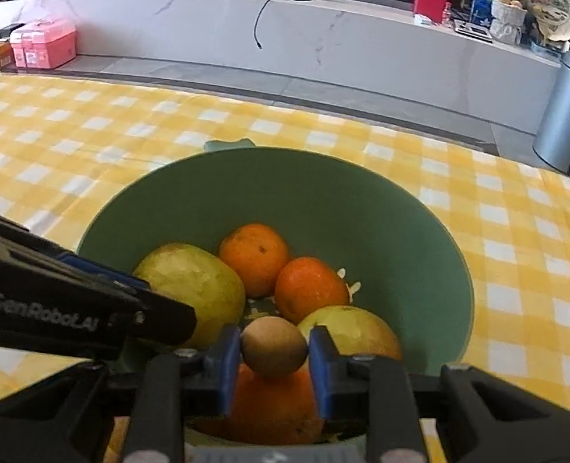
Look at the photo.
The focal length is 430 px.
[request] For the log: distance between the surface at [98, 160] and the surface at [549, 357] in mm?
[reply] Around 423 mm.
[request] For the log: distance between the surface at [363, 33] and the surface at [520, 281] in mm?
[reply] Around 1375 mm.
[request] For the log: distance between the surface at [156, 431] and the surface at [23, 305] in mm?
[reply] Around 47 mm.
